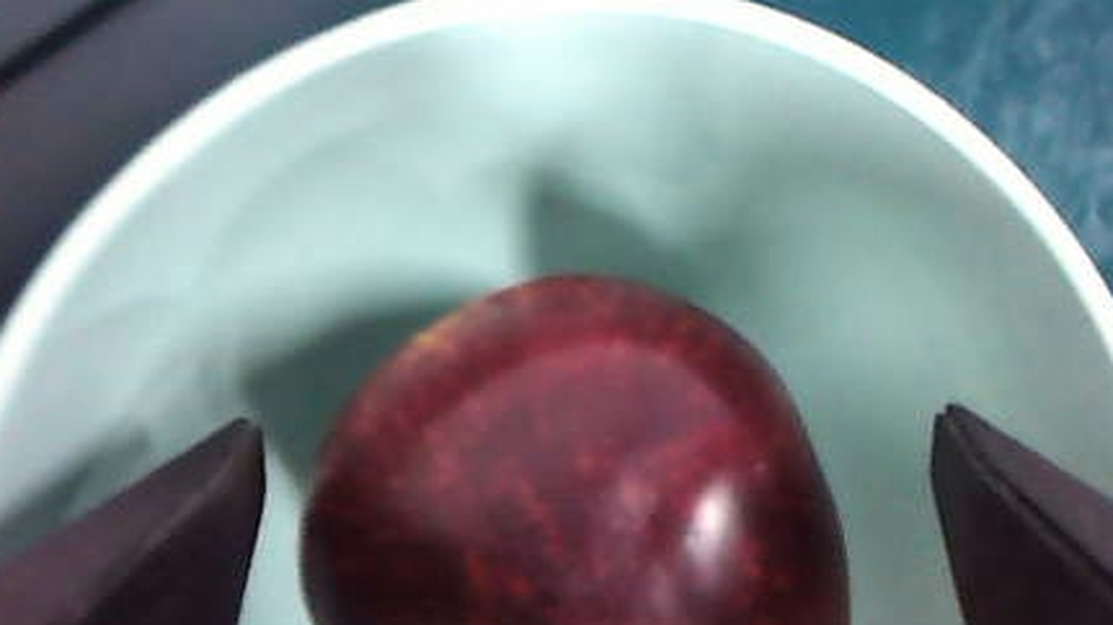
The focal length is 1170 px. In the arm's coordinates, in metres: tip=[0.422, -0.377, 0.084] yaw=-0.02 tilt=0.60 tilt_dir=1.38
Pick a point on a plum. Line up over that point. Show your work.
Plum: at (582, 535)
Where the gripper would land: (612, 446)
Offset right in the image: about -0.004 m
Offset up in the image: about -0.007 m
Image right, in the arm's axes = (cos(yaw), sin(yaw)) = (cos(-0.02), sin(-0.02)) = (1.000, -0.020)
Image up, in the arm's axes = (-sin(yaw), cos(yaw)) = (0.020, 1.000)
Move = offset right * image right + offset up * image up = -0.004 * (1.000, -0.020) + (-0.007) * (0.020, 1.000) = (-0.004, -0.007) m
New position = tip + move = (0.422, -0.377) + (-0.004, -0.007) = (0.418, -0.384) m
Length of the move = sqrt((-0.004)^2 + (-0.007)^2) = 0.008 m
Lined up to begin with (within 0.02 m)? 0.008 < 0.02, so yes
